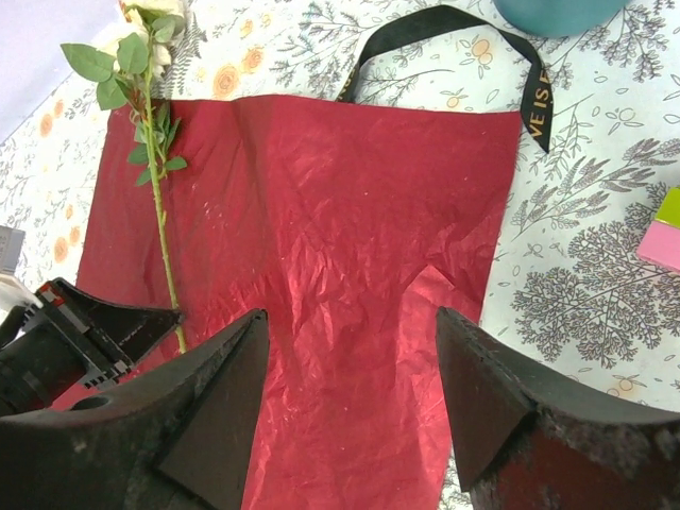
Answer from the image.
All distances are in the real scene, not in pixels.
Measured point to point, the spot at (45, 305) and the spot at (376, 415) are 27.3 centimetres apart.
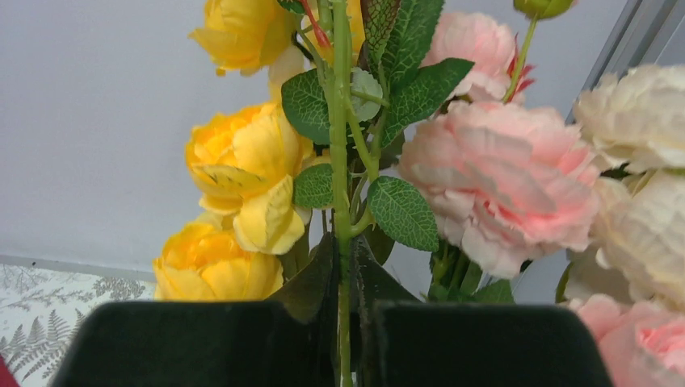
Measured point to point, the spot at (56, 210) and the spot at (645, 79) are 65.1 centimetres apart.
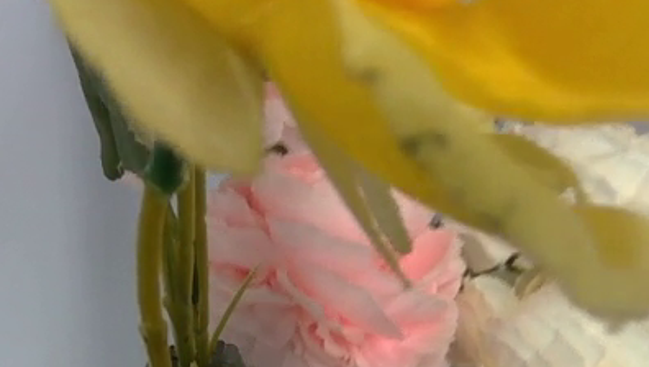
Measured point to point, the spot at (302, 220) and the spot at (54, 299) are 37.0 centimetres apart.
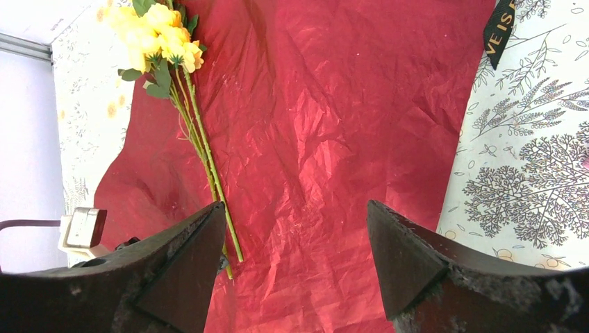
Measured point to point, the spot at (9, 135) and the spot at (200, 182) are 61.5 centimetres apart.
